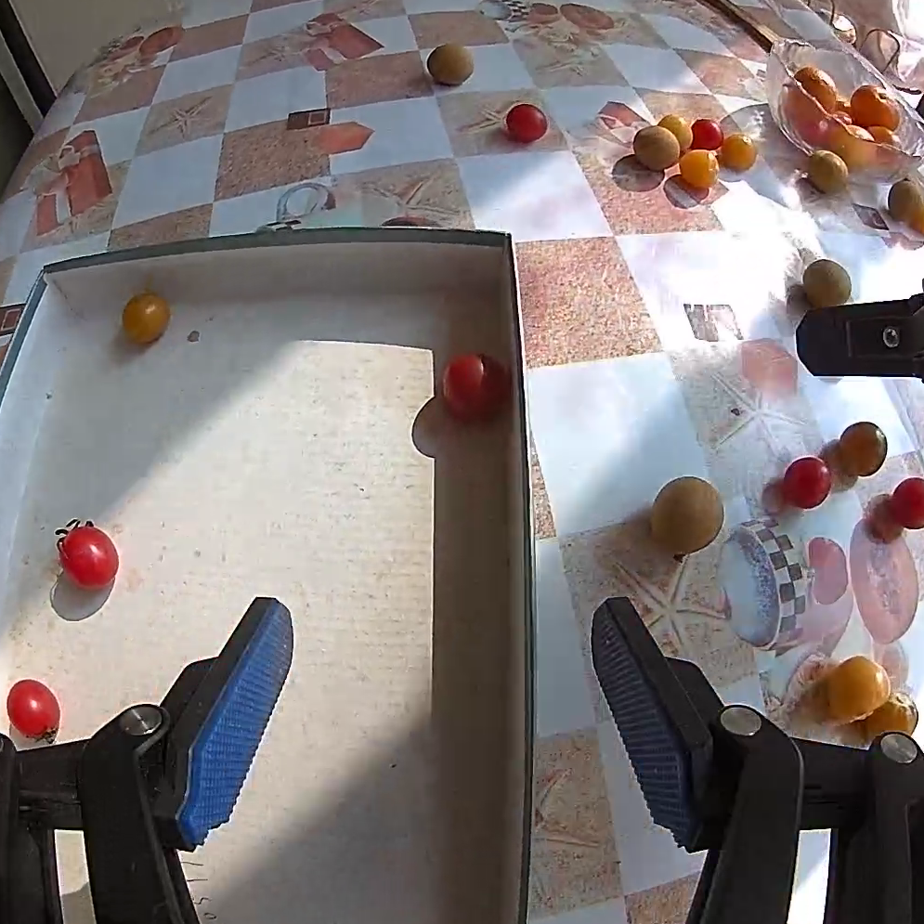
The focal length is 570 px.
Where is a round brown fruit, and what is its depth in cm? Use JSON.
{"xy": [685, 509], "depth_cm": 17.6}
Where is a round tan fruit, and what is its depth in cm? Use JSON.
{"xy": [448, 64], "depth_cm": 28.2}
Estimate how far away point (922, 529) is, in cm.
18.9
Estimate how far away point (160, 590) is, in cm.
18.5
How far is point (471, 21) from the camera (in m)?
0.336
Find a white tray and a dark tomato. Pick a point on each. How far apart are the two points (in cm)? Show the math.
White tray: pixel (283, 454), depth ≈ 20.5 cm
Dark tomato: pixel (474, 383), depth ≈ 19.5 cm
Offset in the image plane ≈ 7.3 cm
Depth offset = 20.5 − 19.5 = 1.0 cm
Distance = √(offset in the image plane² + depth offset²) = √(7.3² + 1.0²) = 7.4 cm
